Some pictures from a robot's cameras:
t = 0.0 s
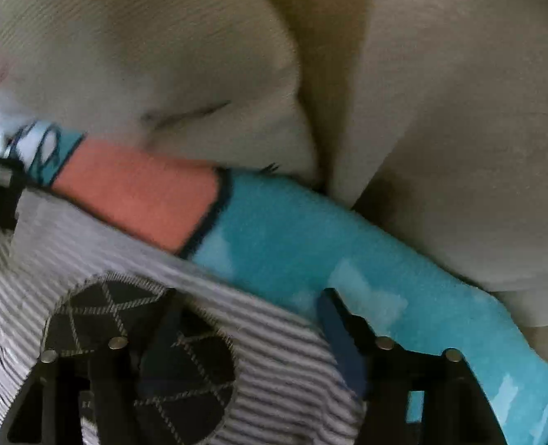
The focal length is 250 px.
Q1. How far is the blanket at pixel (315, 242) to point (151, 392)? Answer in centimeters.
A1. Close to 10.9 centimetres.

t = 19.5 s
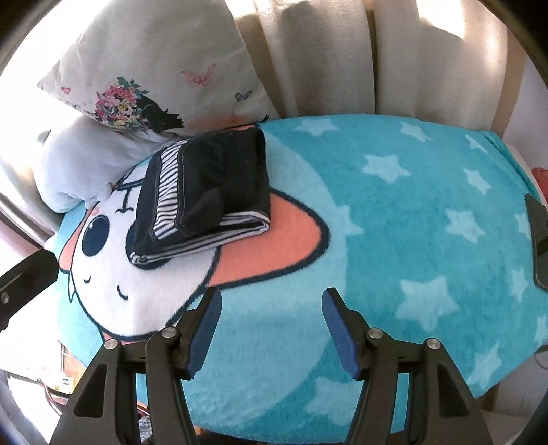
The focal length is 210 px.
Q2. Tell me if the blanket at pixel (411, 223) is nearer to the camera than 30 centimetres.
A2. Yes.

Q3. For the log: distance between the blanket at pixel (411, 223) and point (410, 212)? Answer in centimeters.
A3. ~1.3 centimetres

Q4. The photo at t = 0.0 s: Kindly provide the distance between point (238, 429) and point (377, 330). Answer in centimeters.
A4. Just about 8.2 centimetres.

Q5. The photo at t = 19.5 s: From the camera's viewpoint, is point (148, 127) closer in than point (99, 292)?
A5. No.

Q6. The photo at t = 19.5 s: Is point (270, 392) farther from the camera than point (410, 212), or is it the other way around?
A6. My answer is point (410, 212).

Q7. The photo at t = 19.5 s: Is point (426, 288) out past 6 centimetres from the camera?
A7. Yes.

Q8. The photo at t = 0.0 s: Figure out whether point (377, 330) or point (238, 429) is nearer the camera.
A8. Going with point (238, 429).

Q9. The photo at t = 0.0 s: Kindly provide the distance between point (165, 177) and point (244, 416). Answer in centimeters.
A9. It comes to 13.2 centimetres.

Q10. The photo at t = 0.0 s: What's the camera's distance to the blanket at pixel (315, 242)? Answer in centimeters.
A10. Around 12.4 centimetres.

